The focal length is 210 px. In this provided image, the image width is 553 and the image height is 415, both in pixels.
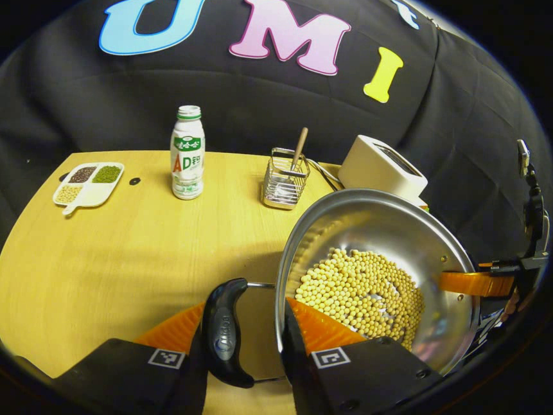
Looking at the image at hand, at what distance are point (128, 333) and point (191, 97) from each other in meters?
0.616

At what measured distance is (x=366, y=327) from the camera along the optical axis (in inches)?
7.06

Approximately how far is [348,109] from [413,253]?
622 millimetres

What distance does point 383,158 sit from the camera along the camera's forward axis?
0.425 metres

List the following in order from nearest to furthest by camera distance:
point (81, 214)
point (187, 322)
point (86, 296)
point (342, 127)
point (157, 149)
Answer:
1. point (187, 322)
2. point (86, 296)
3. point (81, 214)
4. point (157, 149)
5. point (342, 127)

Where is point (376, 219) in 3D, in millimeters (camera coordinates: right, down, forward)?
(130, 17, 245)

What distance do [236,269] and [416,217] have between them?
0.285m

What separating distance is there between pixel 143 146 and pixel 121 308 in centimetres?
51.8

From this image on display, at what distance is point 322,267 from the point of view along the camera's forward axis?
0.221 metres

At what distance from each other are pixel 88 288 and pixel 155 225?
0.593ft

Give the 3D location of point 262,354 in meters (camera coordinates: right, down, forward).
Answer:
(-0.009, 0.215, 0.202)

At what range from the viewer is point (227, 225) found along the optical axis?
0.367 meters

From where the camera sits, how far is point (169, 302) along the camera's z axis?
0.229m

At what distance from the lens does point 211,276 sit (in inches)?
11.11

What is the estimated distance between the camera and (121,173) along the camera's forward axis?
1.195 ft

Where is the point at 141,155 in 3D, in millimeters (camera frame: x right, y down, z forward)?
(-374, -172, 472)

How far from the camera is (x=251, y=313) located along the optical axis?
248 millimetres

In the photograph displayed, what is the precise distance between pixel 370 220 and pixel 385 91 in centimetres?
74.8

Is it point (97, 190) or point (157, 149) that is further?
point (157, 149)

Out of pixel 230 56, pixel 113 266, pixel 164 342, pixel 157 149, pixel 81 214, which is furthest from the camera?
pixel 157 149

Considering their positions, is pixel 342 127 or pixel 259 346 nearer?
pixel 259 346

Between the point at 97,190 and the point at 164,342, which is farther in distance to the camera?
the point at 97,190

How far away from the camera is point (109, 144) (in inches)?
17.30
